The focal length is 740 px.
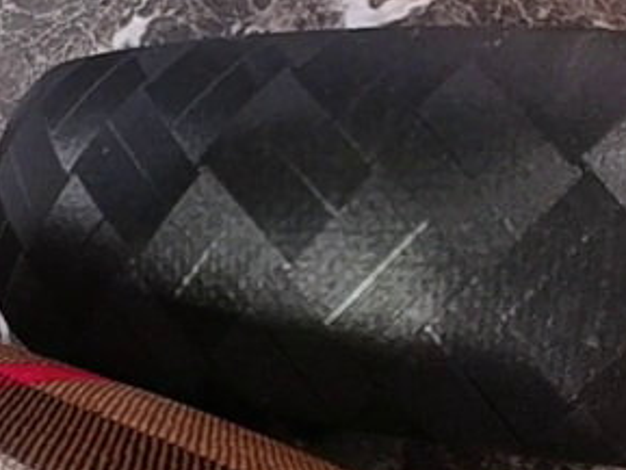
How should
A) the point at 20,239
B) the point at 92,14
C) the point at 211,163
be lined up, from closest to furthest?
the point at 211,163, the point at 20,239, the point at 92,14

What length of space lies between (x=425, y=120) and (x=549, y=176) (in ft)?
0.059

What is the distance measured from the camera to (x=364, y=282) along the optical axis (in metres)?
0.099

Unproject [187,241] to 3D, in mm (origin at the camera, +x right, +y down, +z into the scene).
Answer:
(-19, 1, 110)

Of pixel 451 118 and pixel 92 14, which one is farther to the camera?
pixel 92 14

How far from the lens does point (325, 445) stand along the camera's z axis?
0.442ft

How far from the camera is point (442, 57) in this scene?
9.8 centimetres

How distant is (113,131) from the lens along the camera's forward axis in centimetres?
11.8

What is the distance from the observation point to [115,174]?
0.117 meters

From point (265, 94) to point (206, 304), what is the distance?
32mm

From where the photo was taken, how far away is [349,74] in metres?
0.102

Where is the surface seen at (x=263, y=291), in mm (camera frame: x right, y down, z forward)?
(-7, 8, 105)

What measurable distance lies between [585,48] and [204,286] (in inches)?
2.52

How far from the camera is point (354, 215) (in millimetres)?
100

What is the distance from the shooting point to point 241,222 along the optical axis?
0.107 meters

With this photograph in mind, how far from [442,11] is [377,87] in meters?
0.051

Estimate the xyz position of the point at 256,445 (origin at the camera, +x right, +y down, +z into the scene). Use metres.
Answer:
(-0.006, 0.024, 0.083)

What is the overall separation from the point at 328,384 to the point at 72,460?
0.043 meters

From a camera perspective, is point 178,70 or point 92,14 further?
point 92,14

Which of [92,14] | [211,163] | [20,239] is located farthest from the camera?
[92,14]

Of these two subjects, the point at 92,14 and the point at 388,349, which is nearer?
the point at 388,349

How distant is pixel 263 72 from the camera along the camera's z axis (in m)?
0.109

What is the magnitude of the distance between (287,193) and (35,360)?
0.145 feet
